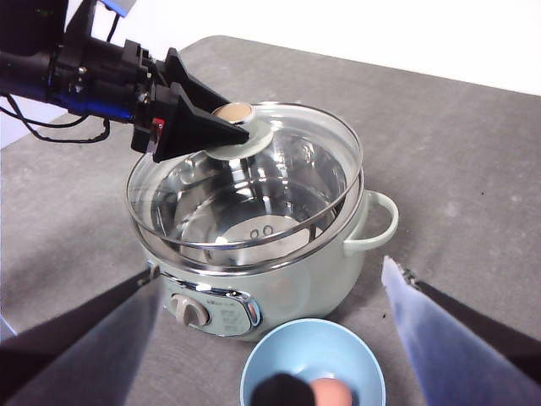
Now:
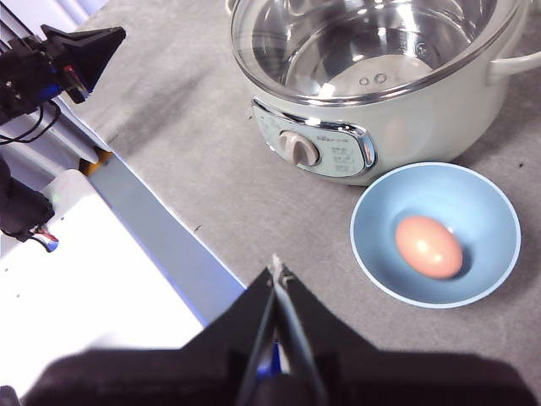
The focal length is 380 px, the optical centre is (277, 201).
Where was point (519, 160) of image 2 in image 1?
[382, 311]
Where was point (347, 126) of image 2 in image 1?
[234, 292]
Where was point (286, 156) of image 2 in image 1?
[177, 317]
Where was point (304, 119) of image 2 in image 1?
[195, 285]
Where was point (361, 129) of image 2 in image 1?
[246, 295]
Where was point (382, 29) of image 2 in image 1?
[266, 197]
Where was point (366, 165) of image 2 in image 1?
[253, 324]
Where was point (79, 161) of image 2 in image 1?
out of view
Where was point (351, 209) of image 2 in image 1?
[242, 364]
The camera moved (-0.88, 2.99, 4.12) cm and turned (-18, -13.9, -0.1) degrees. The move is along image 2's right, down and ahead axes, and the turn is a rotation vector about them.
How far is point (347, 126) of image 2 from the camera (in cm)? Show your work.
In image 1: (234, 292)
Lens distortion: small
Corrected for the turn = (234, 292) rotated by (18, 13.9, 0.1) degrees = (327, 170)
Disparity in y = 170 - 126 = 44 px
Pixels from centre = 170 - 201 = -31 px
Depth = (focal length × move down - pixels from centre × move ahead) / disparity = (380 × 2.99 - (-31) × 4.12) / 44 = (1136.2 - (-127.72)) / 44 = 1263.92 / 44 = 28.7 cm
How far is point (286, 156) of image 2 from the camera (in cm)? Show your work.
In image 1: (177, 317)
Lens distortion: small
Corrected for the turn = (177, 317) rotated by (18, 13.9, 0.1) degrees = (274, 192)
Disparity in y = 192 - 156 = 36 px
Pixels from centre = 192 - 201 = -9 px
Depth = (focal length × move down - pixels from centre × move ahead) / disparity = (380 × 2.99 - (-9) × 4.12) / 36 = (1136.2 - (-37.08)) / 36 = 1173.28 / 36 = 32.6 cm
